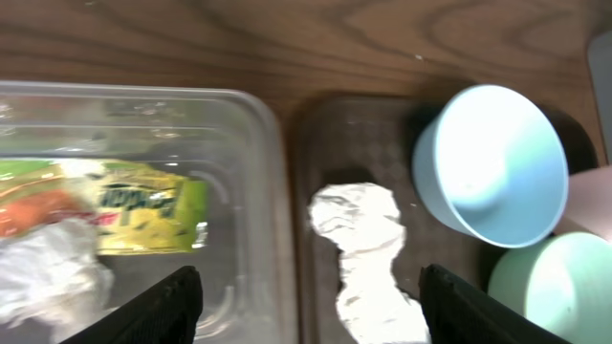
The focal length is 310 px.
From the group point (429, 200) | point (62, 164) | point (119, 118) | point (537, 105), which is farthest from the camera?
point (537, 105)

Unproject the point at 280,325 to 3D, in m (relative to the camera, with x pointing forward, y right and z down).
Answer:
(0.210, -0.019, 0.104)

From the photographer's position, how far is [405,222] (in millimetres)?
249

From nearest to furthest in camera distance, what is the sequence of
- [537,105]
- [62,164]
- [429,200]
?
[62,164]
[429,200]
[537,105]

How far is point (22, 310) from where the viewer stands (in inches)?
5.97

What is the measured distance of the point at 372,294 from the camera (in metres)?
0.211

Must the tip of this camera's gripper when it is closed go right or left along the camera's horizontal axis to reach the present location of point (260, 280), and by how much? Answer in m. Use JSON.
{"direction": "left", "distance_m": 0.031}

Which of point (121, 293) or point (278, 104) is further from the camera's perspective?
point (278, 104)

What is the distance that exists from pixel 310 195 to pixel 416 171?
88 mm

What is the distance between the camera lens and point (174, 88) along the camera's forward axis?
223 mm

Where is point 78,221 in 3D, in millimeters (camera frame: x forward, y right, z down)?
(165, -123, 26)

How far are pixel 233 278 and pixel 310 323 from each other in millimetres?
63

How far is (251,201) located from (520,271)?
7.94 inches

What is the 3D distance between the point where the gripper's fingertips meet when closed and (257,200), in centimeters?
12.9

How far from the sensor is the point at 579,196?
0.252 m

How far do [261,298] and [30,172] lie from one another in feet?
0.507

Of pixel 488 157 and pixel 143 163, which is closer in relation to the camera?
pixel 143 163

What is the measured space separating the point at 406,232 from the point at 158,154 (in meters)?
0.191

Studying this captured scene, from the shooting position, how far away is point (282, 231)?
0.721 feet

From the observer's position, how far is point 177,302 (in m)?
0.084

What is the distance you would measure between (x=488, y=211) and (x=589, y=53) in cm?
24.5

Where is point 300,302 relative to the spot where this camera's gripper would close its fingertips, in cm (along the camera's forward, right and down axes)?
(12.2, -0.4, 5.7)

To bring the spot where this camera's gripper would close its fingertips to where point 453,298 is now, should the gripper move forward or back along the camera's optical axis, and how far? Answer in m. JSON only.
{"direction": "back", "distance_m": 0.025}

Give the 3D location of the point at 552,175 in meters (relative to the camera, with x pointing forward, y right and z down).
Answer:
(0.240, 0.191, 0.002)

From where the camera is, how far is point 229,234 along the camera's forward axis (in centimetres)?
21.0

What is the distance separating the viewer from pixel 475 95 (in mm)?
229
